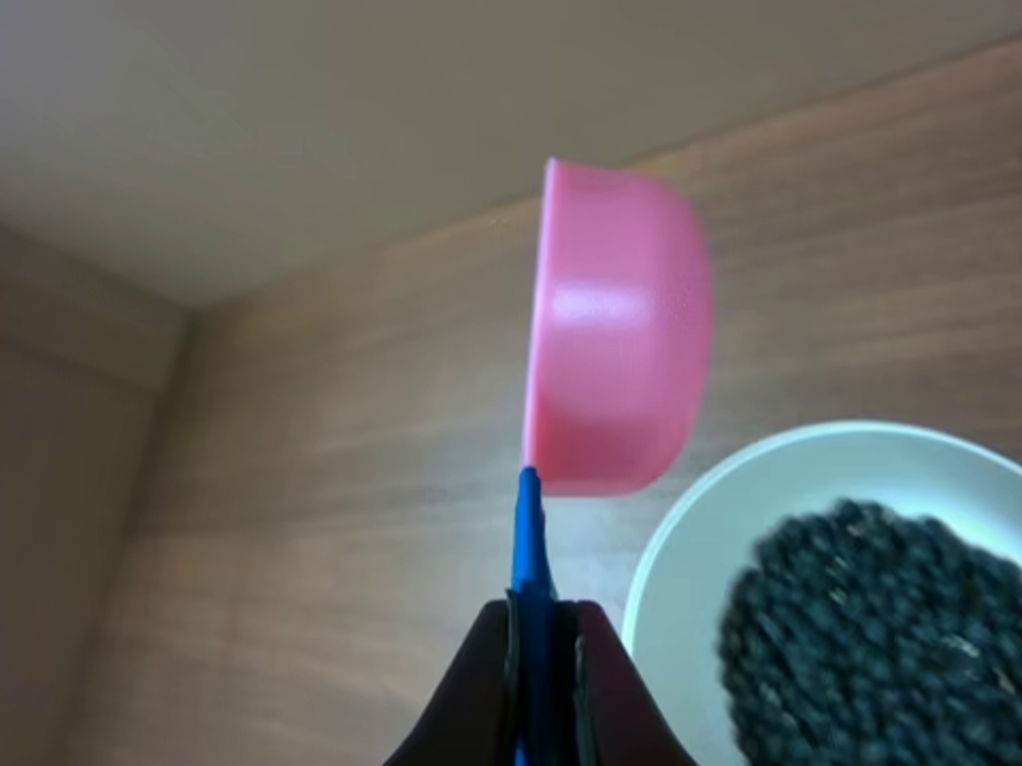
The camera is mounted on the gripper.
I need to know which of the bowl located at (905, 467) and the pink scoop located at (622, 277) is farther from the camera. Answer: the bowl
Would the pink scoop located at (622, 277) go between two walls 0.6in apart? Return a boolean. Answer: false
